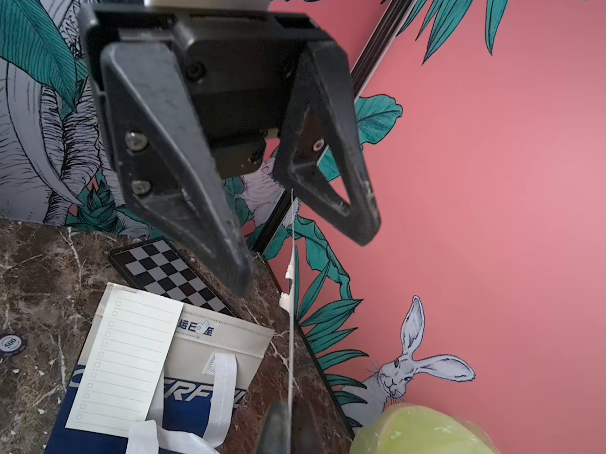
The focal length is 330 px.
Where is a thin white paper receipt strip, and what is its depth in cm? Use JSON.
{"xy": [122, 374], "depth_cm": 33.1}
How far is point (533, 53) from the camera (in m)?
0.572
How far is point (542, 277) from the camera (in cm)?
52.1
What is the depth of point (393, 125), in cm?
75.6
